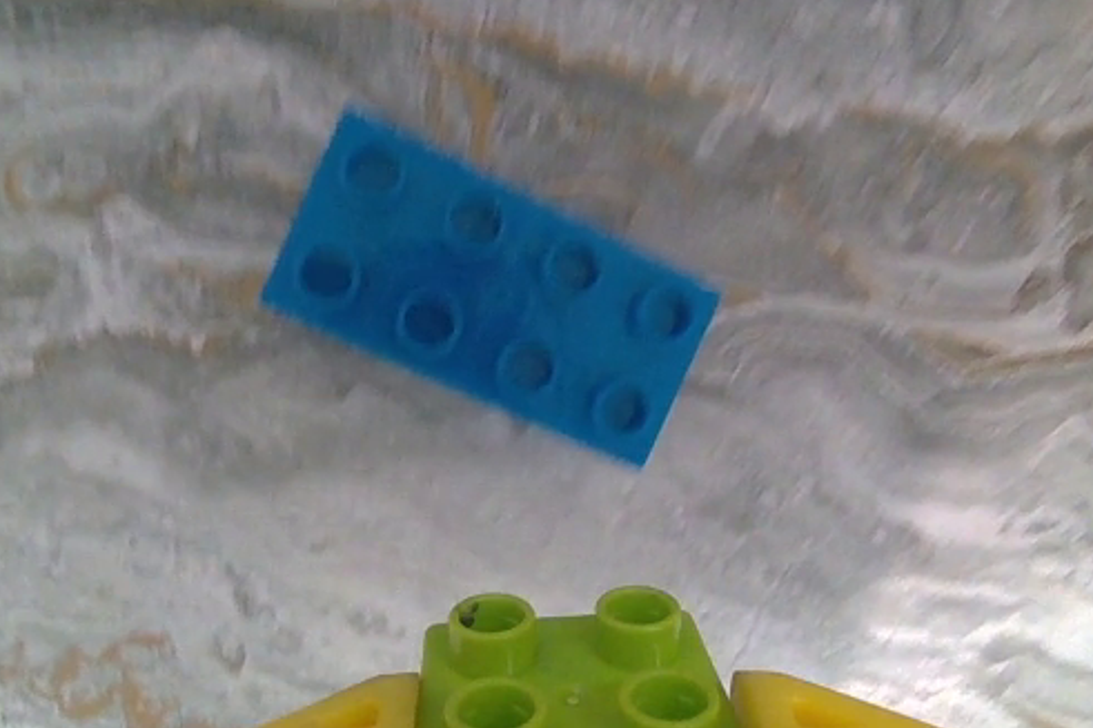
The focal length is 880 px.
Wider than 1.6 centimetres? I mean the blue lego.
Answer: yes
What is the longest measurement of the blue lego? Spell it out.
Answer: six centimetres
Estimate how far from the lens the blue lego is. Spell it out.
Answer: thirteen centimetres
